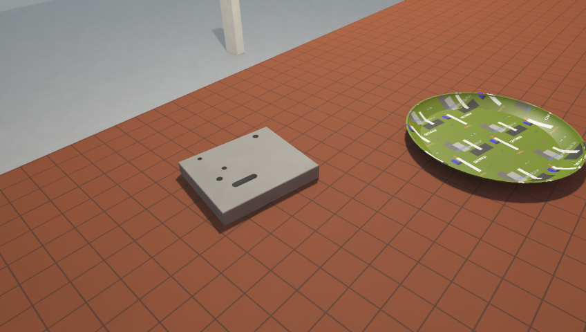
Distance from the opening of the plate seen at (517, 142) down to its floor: 0.010 m
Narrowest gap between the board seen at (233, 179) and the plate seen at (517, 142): 0.094 m
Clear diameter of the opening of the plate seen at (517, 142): 0.153 m
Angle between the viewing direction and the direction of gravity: 52 deg
